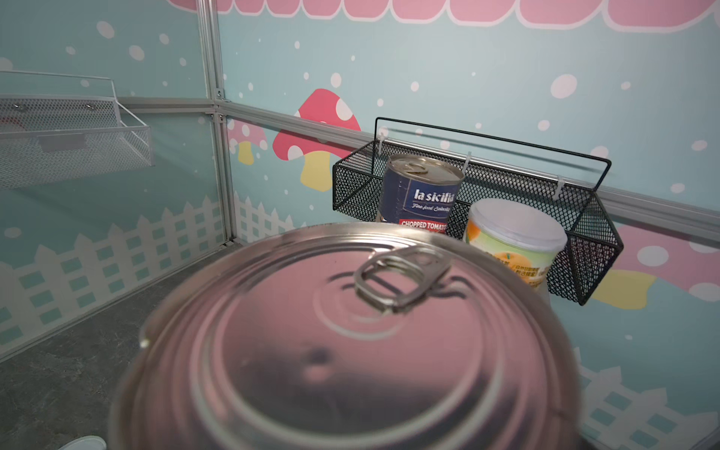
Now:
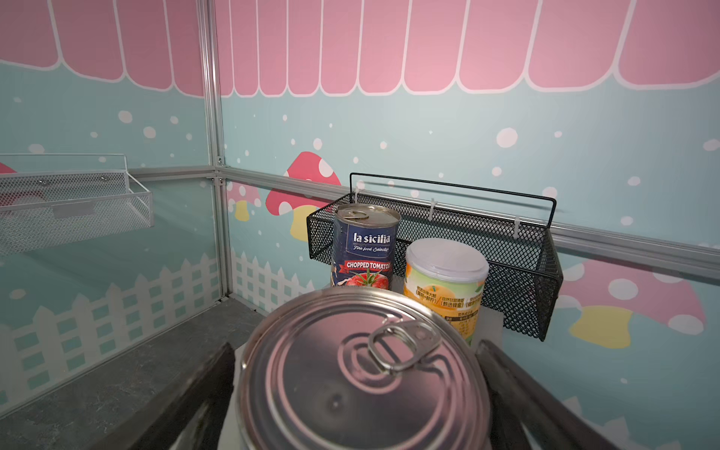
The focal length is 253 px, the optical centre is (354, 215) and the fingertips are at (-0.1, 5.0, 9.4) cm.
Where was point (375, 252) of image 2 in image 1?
[436, 212]
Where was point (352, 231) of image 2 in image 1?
[414, 188]
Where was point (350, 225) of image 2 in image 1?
[412, 180]
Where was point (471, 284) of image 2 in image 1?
[550, 254]
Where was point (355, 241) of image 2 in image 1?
[415, 198]
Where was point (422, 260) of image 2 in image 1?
[496, 225]
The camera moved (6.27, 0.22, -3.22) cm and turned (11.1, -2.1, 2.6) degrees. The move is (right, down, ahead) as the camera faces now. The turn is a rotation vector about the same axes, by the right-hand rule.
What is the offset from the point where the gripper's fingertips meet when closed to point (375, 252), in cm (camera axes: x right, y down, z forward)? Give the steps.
In image 1: (436, 212)
Lens distortion: small
With the camera's turn undone = (436, 212) rotated by (-11.1, 2.1, -2.6) degrees = (449, 258)
Disparity in x = 449 − 375 = 74 px
Pixels from centre = 449 − 354 = 95 px
Depth = (focal length × move right − pixels from centre × move ahead) ÷ disparity = (253 × 6.27 − 95 × (-3.22)) ÷ 74 = (1586.31 − (-305.9)) ÷ 74 = 1892.21 ÷ 74 = 25.6 cm
Right of the camera ≈ 2.2 cm
Down from the camera ≈ 3.5 cm
From the fingertips = (right, down, depth) − fingertips = (2.2, 3.5, 25.6) − (-0.1, 5.0, 9.4) = (2.3, -1.5, 16.2) cm
If I closed now, would that point be between the fingertips? no
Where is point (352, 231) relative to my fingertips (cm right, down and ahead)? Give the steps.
In image 1: (414, 188)
Lens distortion: small
With the camera's turn undone = (414, 188) rotated by (-11.1, 2.1, -2.6) degrees = (424, 234)
Disparity in x = 424 − 352 = 72 px
Pixels from centre = 424 − 354 = 70 px
Depth = (focal length × move right − pixels from centre × move ahead) ÷ disparity = (253 × 6.27 − 70 × (-3.22)) ÷ 72 = (1586.31 − (-225.4)) ÷ 72 = 1811.71 ÷ 72 = 25.2 cm
Right of the camera = (x − centre x) × depth ÷ focal length = (352 − 354) × 25.2 ÷ 253 = -0.2 cm
Down from the camera = (y − centre y) × depth ÷ focal length = (231 − 215) × 25.2 ÷ 253 = 1.6 cm
From the fingertips = (right, down, depth) − fingertips = (-0.2, 1.6, 25.2) − (-0.1, 5.0, 9.4) = (-0.1, -3.4, 15.8) cm
If I closed now, would that point be between the fingertips? no
